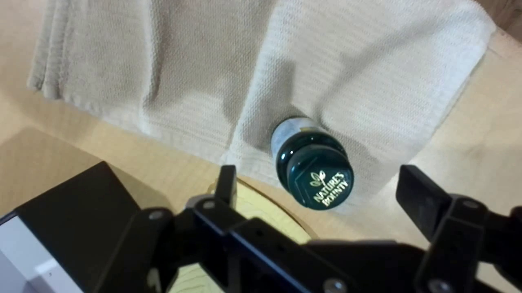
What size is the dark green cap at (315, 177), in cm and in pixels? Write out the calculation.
True span ≈ 4.3 cm
Opposite edges: (286, 177), (353, 177)
Span in pixels = 353 - 286 = 67 px
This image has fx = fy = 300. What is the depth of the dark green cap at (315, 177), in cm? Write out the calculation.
Depth = focal length × true span / span in pixels = 300 × 4.3 / 67 = 19.3 cm
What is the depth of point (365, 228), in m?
0.313
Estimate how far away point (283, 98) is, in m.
0.267
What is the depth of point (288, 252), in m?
0.084
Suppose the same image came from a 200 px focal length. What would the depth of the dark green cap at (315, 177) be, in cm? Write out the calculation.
Depth = focal length × true span / span in pixels = 200 × 4.3 / 67 = 12.8 cm
